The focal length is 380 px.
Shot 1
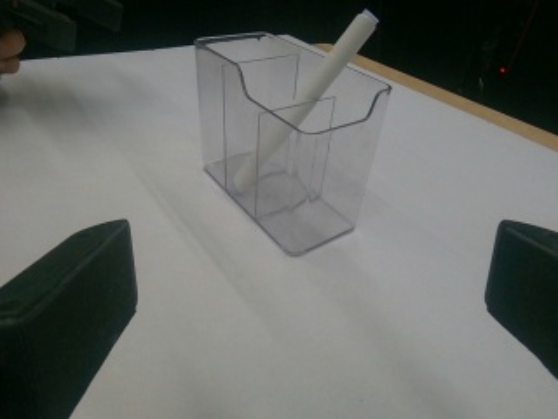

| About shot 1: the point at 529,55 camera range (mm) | 1908 |
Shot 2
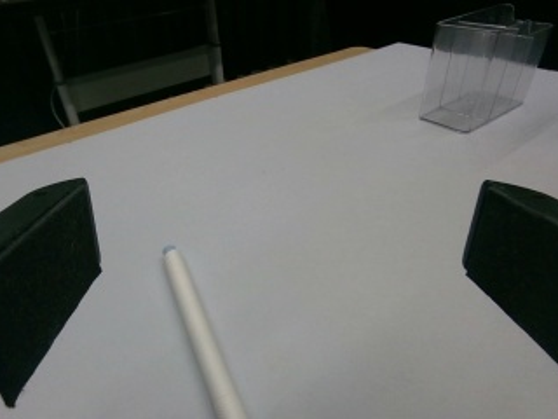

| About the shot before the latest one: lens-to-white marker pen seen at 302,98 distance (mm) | 256 |
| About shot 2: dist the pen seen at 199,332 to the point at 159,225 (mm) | 121 |
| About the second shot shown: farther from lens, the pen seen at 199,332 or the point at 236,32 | point at 236,32 |
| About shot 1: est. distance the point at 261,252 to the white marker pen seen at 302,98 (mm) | 106 |
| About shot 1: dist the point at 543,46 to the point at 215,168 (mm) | 2183 |
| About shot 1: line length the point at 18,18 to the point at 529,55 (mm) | 2262 |
